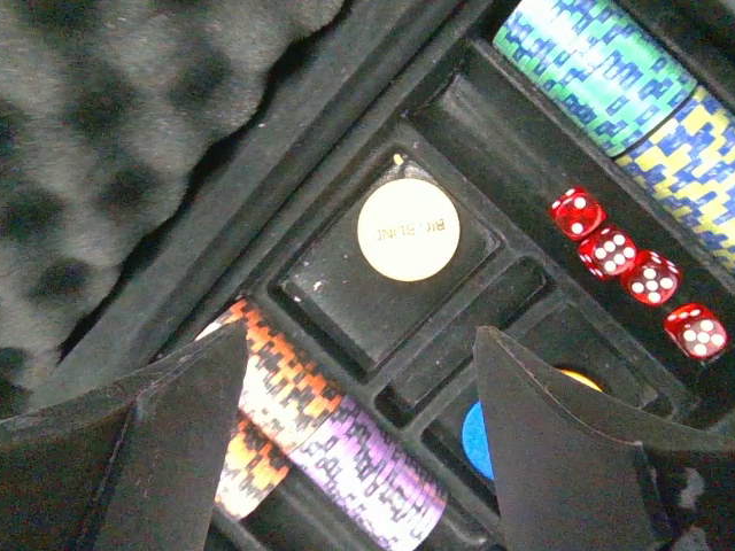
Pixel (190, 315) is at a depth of 23cm.
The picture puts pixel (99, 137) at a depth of 18cm.
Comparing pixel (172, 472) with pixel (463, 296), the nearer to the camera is pixel (172, 472).
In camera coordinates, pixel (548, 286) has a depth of 22cm.
